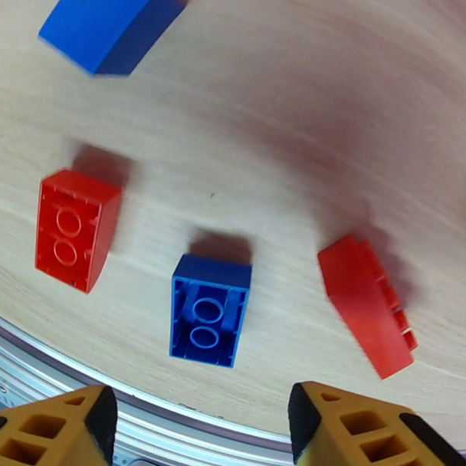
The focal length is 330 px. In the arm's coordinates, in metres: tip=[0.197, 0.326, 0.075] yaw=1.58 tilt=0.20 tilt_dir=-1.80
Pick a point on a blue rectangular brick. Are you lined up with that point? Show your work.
Blue rectangular brick: pixel (211, 310)
Where the gripper would land: (227, 308)
Offset right in the picture ≈ -0.007 m
Offset up in the picture ≈ -0.004 m
Picture right, in the arm's axes = (cos(yaw), sin(yaw)) = (cos(1.58), sin(1.58)) = (-0.009, 1.000)
Picture up, in the arm's axes = (-sin(yaw), cos(yaw)) = (-1.000, -0.009)
Move = offset right × picture right + offset up × picture up = -0.007 × (-0.009, 1.000) + (-0.004) × (-1.000, -0.009) = (0.004, -0.007) m
Target = tip + move = (0.197, 0.326) + (0.004, -0.007) = (0.201, 0.319) m
Length of the move = √(0.004² + (-0.007)²) = 0.008 m
Lined up (within 0.02 m)? 0.008 < 0.02, so yes
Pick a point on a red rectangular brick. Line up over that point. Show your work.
Red rectangular brick: pixel (77, 231)
Where the gripper would land: (227, 308)
Offset right in the picture ≈ -0.064 m
Offset up in the picture ≈ 0.032 m
Picture right, in the arm's axes = (cos(yaw), sin(yaw)) = (cos(1.58), sin(1.58)) = (-0.009, 1.000)
Picture up, in the arm's axes = (-sin(yaw), cos(yaw)) = (-1.000, -0.009)
Move = offset right × picture right + offset up × picture up = -0.064 × (-0.009, 1.000) + 0.032 × (-1.000, -0.009) = (-0.031, -0.064) m
Target = tip + move = (0.197, 0.326) + (-0.031, -0.064) = (0.166, 0.262) m
Length of the move = √((-0.031)² + (-0.064)²) = 0.071 m
Already lined up (within 0.02 m)? 0.071 ≥ 0.02, so no
